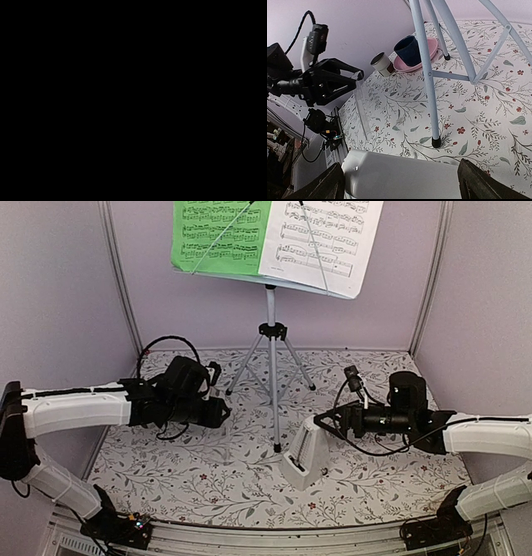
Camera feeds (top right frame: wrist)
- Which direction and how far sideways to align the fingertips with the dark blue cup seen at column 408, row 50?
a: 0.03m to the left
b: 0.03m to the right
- b
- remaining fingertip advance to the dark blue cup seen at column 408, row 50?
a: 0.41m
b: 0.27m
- a
